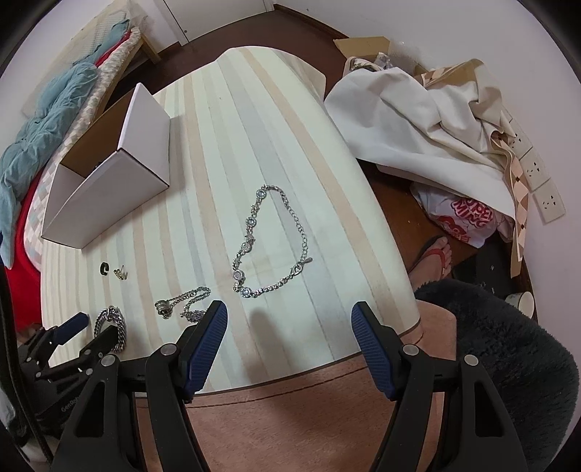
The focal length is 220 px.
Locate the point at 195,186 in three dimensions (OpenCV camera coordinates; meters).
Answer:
(-0.083, -0.053, 0.182)

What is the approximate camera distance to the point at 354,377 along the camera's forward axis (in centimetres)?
12.4

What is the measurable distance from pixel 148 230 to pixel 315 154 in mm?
166

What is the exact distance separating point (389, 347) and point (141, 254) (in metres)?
0.207

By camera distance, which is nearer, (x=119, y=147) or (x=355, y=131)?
(x=119, y=147)

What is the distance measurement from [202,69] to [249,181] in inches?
10.06

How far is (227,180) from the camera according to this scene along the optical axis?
0.176 meters

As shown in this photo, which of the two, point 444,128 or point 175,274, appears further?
point 444,128

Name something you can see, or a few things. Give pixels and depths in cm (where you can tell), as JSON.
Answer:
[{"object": "white box", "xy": [108, 181], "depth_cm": 14.2}, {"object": "jewelled chain", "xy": [268, 240]}]

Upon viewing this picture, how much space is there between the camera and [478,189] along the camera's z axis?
34.6cm

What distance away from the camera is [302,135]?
0.175 meters

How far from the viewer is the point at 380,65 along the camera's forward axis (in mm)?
521

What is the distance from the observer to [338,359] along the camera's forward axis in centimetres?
12.9

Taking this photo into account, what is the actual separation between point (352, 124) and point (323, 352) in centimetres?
62.8

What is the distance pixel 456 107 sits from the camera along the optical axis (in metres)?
0.330

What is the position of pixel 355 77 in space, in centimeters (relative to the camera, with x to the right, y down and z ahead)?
(18.7, -47.5, 47.7)

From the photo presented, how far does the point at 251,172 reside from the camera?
174mm

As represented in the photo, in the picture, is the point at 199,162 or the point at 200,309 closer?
the point at 200,309
